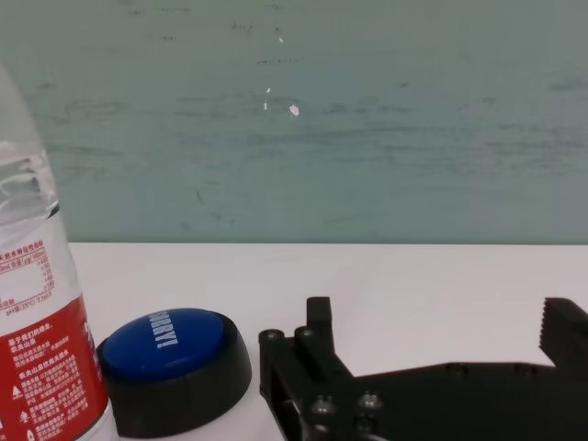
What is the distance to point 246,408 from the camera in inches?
11.68

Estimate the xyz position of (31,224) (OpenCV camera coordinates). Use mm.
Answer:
(-99, -1, 204)

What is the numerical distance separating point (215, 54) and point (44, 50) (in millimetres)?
174

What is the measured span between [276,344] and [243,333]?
239 millimetres

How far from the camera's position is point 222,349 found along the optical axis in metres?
0.296

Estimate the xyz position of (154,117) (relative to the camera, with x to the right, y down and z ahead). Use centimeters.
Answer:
(-13.8, -10.4, 52.3)

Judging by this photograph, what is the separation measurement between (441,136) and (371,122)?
0.059m

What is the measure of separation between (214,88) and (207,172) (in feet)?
0.259

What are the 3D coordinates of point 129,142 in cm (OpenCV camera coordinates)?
(-16.8, -8.3, 54.0)

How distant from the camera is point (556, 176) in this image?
446 mm

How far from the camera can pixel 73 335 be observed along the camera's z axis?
223 millimetres

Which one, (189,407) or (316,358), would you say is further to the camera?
(189,407)

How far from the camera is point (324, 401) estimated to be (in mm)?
104

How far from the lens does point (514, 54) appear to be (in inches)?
16.67

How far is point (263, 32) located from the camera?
468 mm

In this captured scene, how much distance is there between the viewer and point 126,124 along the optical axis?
534mm

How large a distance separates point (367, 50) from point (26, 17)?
1.057 feet

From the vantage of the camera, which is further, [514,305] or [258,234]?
[258,234]

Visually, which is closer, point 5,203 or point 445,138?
point 5,203

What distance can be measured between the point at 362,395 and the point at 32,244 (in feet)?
0.492

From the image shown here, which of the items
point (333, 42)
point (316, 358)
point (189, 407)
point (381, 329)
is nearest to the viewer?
point (316, 358)

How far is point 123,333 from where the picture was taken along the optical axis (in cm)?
30.7

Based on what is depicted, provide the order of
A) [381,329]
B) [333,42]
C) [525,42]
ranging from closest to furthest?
[381,329], [525,42], [333,42]
